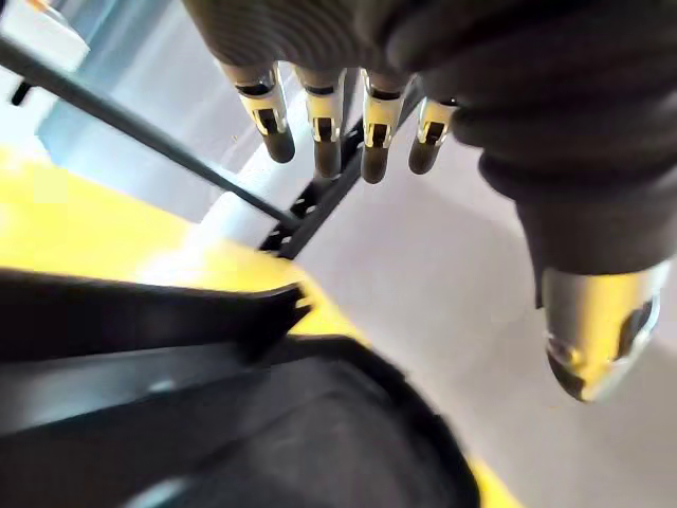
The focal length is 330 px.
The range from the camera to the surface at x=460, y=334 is 608 mm.
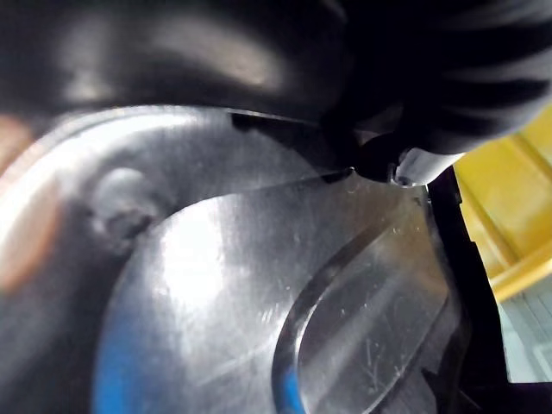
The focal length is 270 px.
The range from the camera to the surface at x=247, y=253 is 74 mm.
